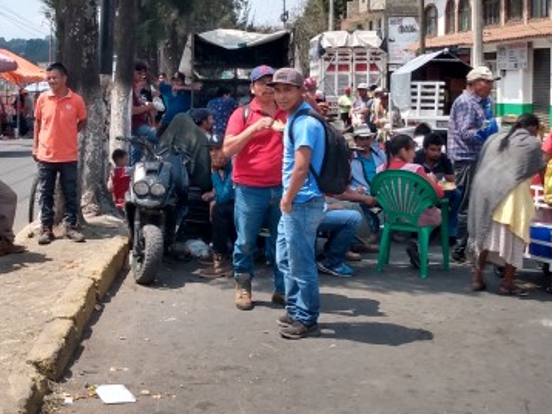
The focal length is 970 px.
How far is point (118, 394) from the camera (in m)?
5.500
